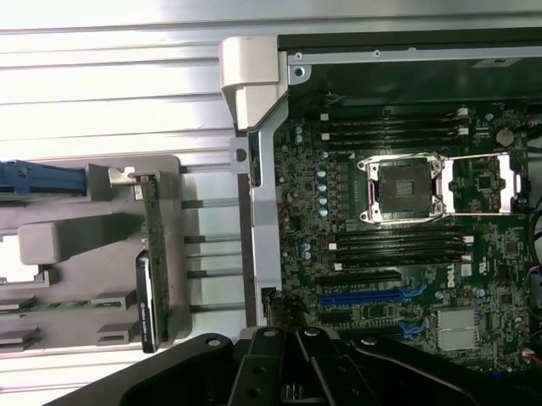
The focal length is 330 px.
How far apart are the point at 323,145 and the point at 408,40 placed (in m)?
0.15

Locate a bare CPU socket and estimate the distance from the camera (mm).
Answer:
(405, 188), 361 mm

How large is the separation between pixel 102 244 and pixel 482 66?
1.152 feet

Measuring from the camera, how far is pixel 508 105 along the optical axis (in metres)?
0.36

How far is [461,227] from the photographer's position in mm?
364

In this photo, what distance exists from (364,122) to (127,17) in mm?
286

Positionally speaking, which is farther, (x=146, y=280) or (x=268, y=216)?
(x=146, y=280)

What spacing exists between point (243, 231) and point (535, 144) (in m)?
0.35

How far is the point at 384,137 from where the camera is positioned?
1.175 ft

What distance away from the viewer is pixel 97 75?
368 millimetres

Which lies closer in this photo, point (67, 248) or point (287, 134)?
point (67, 248)

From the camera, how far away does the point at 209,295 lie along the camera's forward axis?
38.0cm

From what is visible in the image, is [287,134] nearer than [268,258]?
No

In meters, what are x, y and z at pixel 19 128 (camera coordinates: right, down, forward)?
(-0.280, -0.088, 0.369)

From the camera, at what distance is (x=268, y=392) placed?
7.5cm

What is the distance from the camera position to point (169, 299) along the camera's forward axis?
37.1 cm

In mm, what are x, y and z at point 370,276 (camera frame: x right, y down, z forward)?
(108, 75, 360)

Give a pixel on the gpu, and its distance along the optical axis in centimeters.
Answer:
(151, 254), 29.6 centimeters

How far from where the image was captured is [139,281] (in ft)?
0.97
